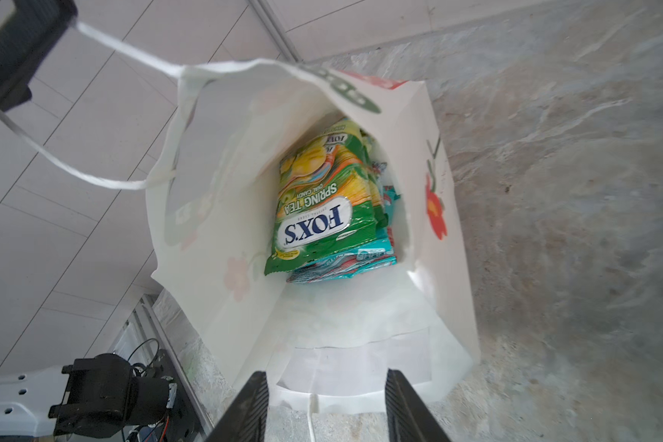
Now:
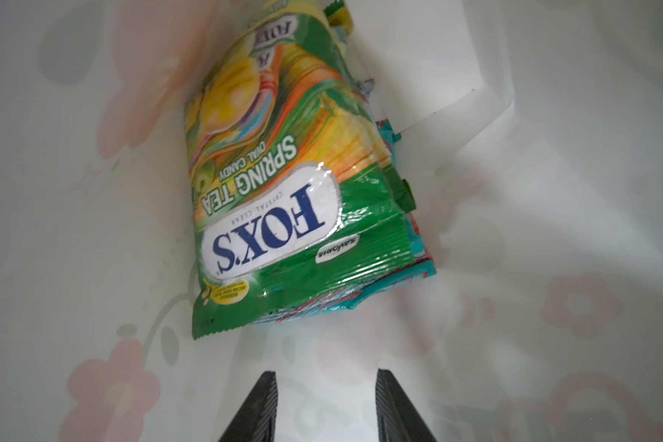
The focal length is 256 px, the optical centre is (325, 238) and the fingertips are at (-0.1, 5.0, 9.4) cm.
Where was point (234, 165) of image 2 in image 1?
[305, 192]
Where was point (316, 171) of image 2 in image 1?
[343, 200]
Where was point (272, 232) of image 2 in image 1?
[317, 226]
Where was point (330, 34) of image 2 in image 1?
[361, 143]
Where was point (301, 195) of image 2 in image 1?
[334, 209]
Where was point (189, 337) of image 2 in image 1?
[263, 274]
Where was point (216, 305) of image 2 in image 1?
[280, 259]
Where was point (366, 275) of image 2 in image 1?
[357, 248]
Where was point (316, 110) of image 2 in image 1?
[348, 175]
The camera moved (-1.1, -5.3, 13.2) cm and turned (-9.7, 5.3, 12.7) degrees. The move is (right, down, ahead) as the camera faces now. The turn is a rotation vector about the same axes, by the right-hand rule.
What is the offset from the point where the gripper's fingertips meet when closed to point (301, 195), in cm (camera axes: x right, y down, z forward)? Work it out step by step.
Match in image 1: (334, 209)
Lens distortion: small
Without the rotation = (334, 209) rotated by (9.7, -5.3, -12.7) degrees = (299, 165)
Shift in y = 165 − 195 = -30 px
Pixels from centre = 165 − 238 = -73 px
Depth = (focal length × move down − pixels from centre × move ahead) ÷ shift = (256 × (-5.3) − (-73) × 13.2) ÷ (-30) = (-1356.8 − (-963.6)) ÷ (-30) = -393.2 ÷ (-30) = 13.1 cm
Right of the camera = (x − centre x) × depth ÷ focal length = (301 − 325) × 13.1 ÷ 256 = -1.2 cm
Down from the camera = (y − centre y) × depth ÷ focal length = (195 − 238) × 13.1 ÷ 256 = -2.2 cm
From the fingertips = (right, down, depth) − fingertips = (-1.2, -2.2, 13.1) − (-0.1, 5.0, 9.4) = (-1.1, -7.2, 3.7) cm
Would closing now pinch that exact spot? no
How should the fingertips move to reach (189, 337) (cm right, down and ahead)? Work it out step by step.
Match in image 1: (263, 274)
Lens distortion: small
Without the rotation = (263, 274) rotated by (9.7, -5.3, -12.7) degrees = (243, 247)
Shift in y = 247 − 337 = -90 px
Pixels from centre = 247 − 238 = 9 px
Depth = (focal length × move down − pixels from centre × move ahead) ÷ shift = (256 × (-5.3) − 9 × 13.2) ÷ (-90) = (-1356.8 − 118.8) ÷ (-90) = -1475.6 ÷ (-90) = 16.4 cm
Right of the camera ≈ -8.6 cm
Down from the camera ≈ 5.9 cm
From the fingertips = (right, down, depth) − fingertips = (-8.6, 5.9, 16.4) − (-0.1, 5.0, 9.4) = (-8.5, 0.9, 7.0) cm
Would closing now pinch that exact spot? no
